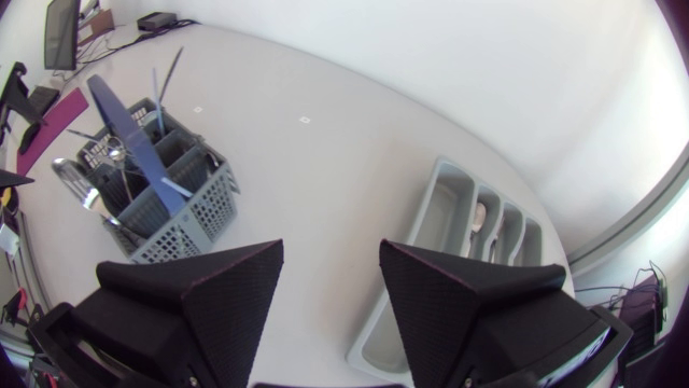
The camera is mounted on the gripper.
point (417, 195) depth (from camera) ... 0.419 m
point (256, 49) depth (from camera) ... 0.644 m
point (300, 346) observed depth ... 0.248 m
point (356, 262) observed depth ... 0.328 m
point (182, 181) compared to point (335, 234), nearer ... Point (182, 181)
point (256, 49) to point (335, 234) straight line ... 0.614 m
